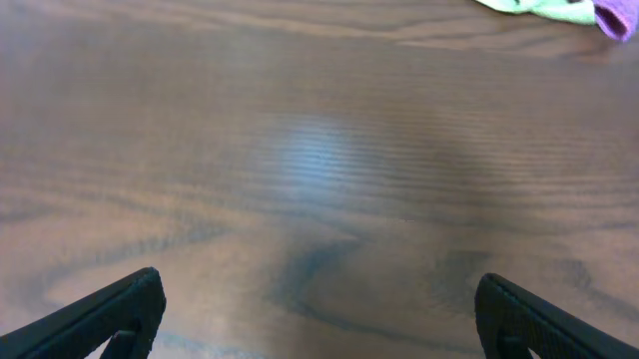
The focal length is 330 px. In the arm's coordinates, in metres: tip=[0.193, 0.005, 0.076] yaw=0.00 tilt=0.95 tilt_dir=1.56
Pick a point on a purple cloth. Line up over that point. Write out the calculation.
Purple cloth: at (613, 19)
Where the gripper would land: (313, 326)
Error right in the picture ≈ 0.261 m
Error up in the picture ≈ 0.252 m
Picture right, in the arm's axes = (cos(yaw), sin(yaw)) = (cos(0.00), sin(0.00)) = (1.000, 0.000)
Picture up, in the arm's axes = (-sin(yaw), cos(yaw)) = (0.000, 1.000)
Move = error right * picture right + error up * picture up = 0.261 * (1.000, 0.000) + 0.252 * (0.000, 1.000) = (0.261, 0.252) m
New position = tip + move = (0.193, 0.005) + (0.261, 0.252) = (0.454, 0.257) m
Length of the move = sqrt(0.261^2 + 0.252^2) = 0.363 m
Lined up before the move (within 0.02 m)? 0.363 >= 0.02, so no
